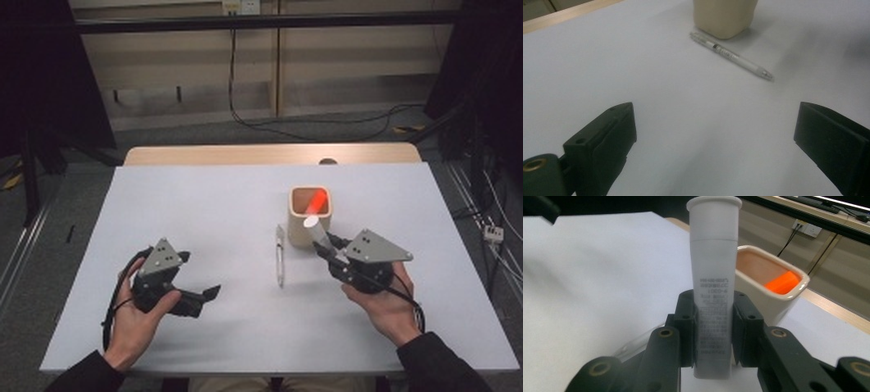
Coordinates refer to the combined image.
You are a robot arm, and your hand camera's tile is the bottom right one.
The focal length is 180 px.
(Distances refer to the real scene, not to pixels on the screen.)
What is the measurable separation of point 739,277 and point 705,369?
8.6cm

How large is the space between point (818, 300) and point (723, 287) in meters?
0.423

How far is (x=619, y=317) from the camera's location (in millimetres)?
223

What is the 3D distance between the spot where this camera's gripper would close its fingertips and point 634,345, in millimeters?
122

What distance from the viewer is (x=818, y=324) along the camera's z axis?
300 millimetres

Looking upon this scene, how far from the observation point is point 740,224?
148.7cm

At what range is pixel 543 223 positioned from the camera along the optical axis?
37.9cm

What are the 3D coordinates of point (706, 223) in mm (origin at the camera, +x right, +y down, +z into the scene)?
(5, -31, 78)

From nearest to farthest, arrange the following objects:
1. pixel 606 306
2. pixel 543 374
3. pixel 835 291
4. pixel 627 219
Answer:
pixel 543 374 < pixel 606 306 < pixel 627 219 < pixel 835 291

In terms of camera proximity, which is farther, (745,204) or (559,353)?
(745,204)

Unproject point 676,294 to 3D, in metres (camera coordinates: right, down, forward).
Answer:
(-0.031, 0.001, 0.284)

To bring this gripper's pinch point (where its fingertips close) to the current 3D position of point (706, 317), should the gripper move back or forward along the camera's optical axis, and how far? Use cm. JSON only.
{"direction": "back", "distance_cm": 2.5}

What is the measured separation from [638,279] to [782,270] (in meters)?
0.214

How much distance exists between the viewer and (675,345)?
6.3 cm

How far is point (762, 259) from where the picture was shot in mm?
208

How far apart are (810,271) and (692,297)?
150.8 cm

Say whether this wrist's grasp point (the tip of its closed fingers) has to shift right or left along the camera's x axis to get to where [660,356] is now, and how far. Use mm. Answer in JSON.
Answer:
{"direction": "left", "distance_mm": 20}

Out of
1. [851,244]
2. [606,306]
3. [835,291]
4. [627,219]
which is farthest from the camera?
[835,291]

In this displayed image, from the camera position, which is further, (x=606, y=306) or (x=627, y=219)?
(x=627, y=219)

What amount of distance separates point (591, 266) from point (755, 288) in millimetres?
271

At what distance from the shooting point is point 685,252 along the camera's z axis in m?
0.405

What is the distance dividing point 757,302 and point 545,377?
0.195 m

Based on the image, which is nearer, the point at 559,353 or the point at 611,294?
the point at 559,353

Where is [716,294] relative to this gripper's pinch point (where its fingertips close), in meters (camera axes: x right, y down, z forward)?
(0.001, -0.006, -0.028)

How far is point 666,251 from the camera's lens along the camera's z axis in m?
0.393

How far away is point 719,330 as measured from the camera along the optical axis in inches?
3.43

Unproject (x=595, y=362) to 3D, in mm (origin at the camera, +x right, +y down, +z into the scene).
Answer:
(-32, 22, 57)
